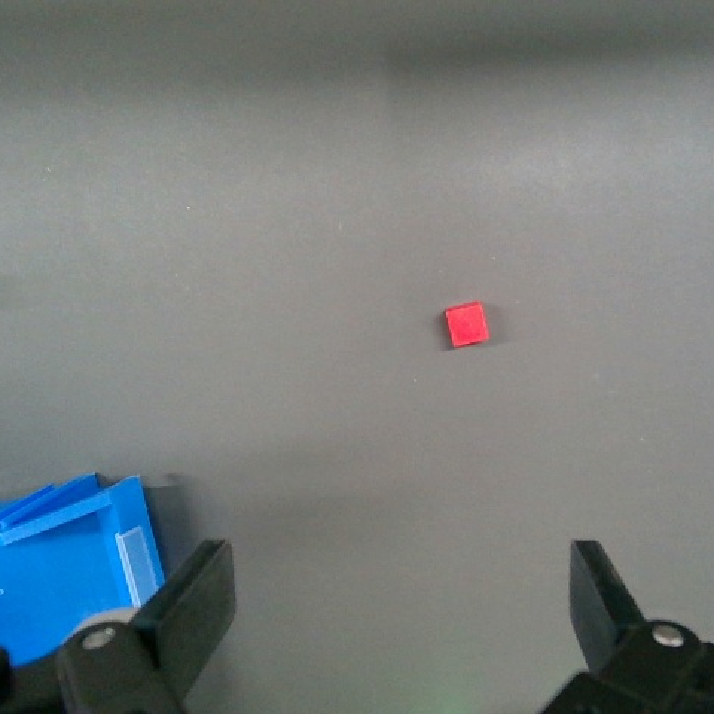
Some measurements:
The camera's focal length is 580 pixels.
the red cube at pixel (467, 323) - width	3.7 centimetres.
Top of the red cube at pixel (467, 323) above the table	2.8 centimetres.
